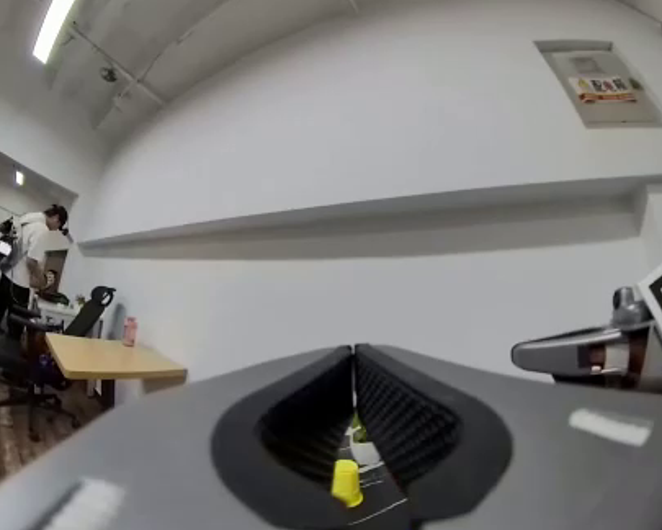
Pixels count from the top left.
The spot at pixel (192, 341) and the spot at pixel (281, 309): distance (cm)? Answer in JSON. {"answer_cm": 61}
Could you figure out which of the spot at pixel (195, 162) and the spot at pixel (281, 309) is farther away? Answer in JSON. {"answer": "spot at pixel (195, 162)"}
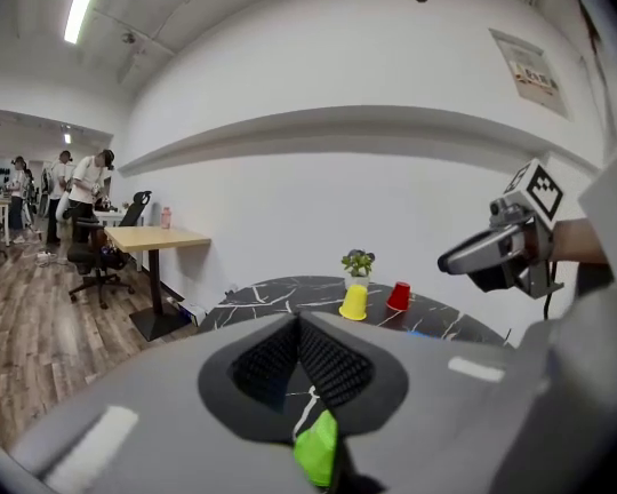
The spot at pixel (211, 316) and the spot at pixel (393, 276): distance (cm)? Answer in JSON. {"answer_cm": 75}
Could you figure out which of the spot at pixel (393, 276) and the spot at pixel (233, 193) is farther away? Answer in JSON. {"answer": "spot at pixel (233, 193)"}
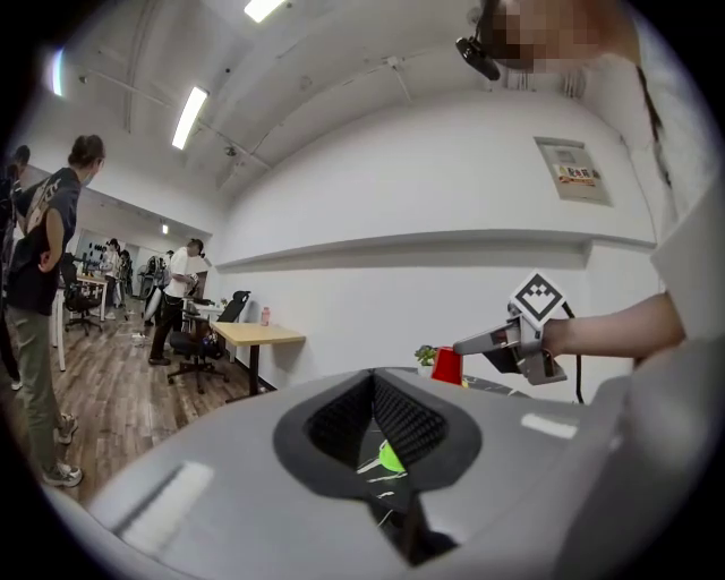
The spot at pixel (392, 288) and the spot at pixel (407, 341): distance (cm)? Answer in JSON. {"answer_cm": 35}
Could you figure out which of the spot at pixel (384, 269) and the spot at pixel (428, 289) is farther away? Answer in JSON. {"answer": "spot at pixel (384, 269)"}
